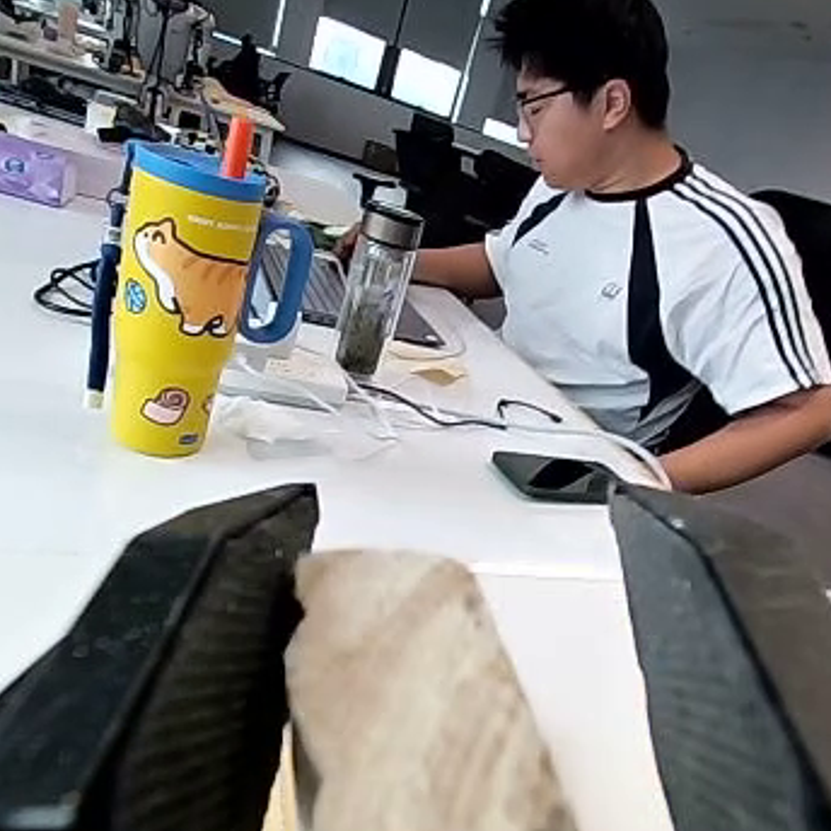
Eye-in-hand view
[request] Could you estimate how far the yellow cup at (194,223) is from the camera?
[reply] Depth: 0.477 m.
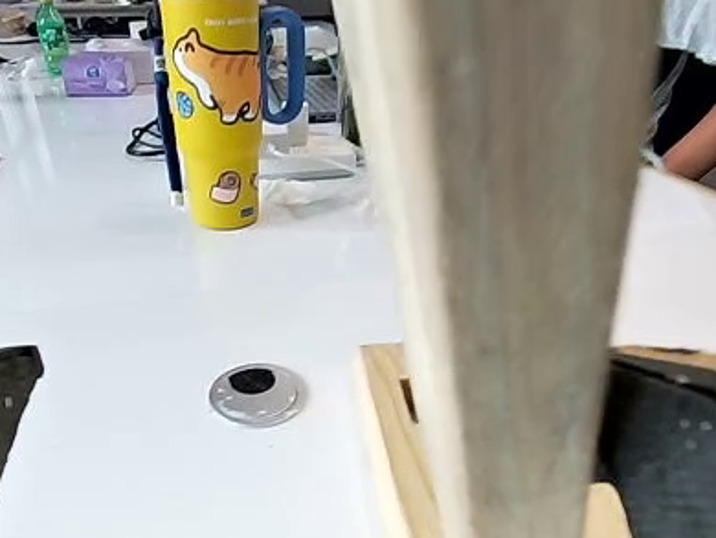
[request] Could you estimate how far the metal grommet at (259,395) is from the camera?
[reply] Depth: 0.315 m.
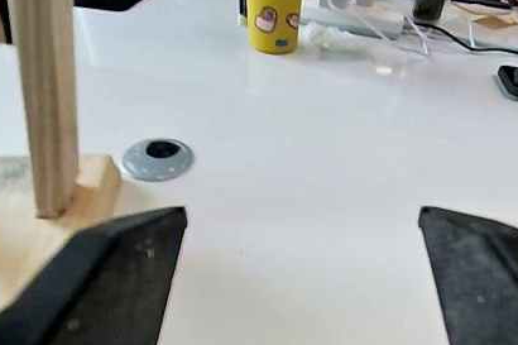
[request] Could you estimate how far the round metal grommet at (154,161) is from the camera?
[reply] Depth: 0.332 m.
